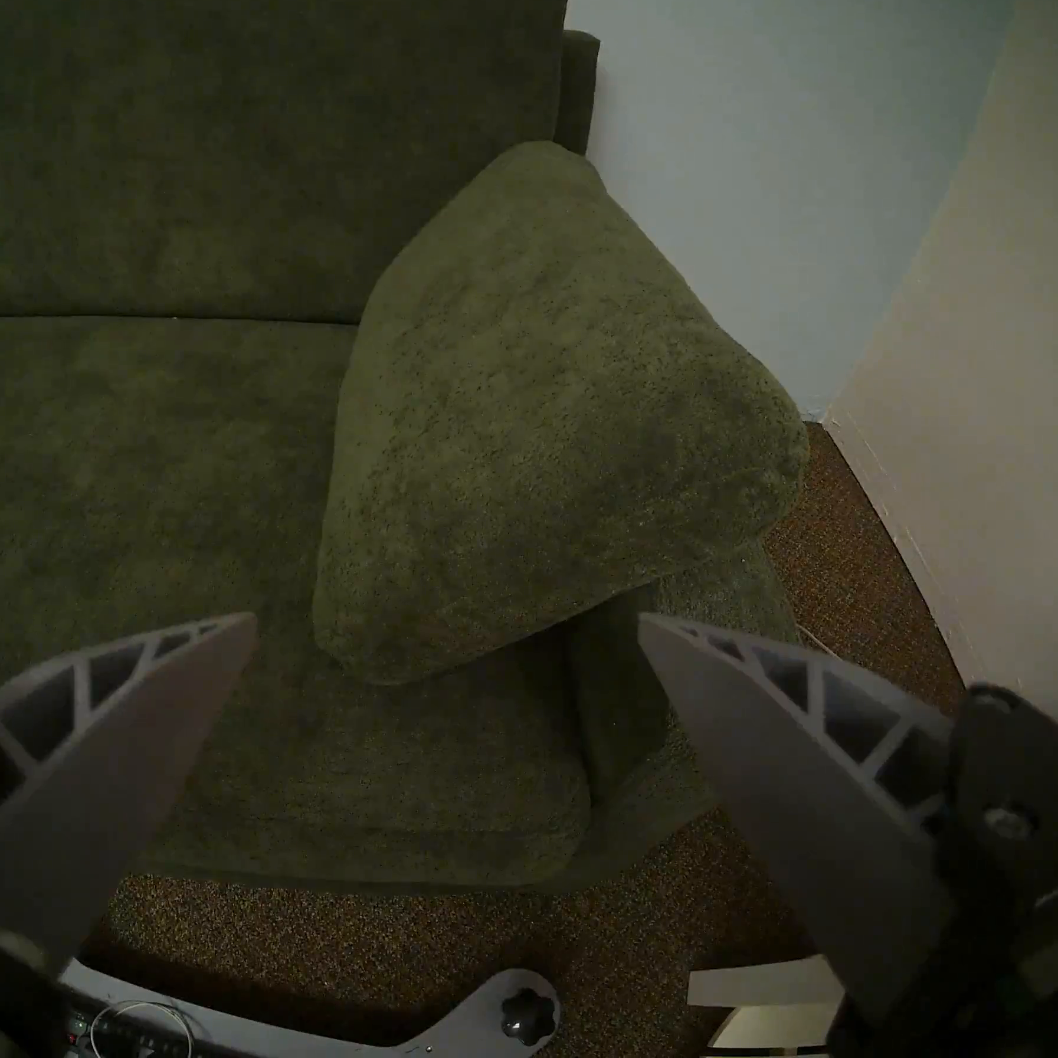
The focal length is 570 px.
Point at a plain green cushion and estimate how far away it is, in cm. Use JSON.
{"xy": [536, 419], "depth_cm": 28.0}
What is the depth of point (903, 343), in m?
1.18
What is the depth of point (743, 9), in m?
0.82
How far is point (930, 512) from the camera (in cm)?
110.1
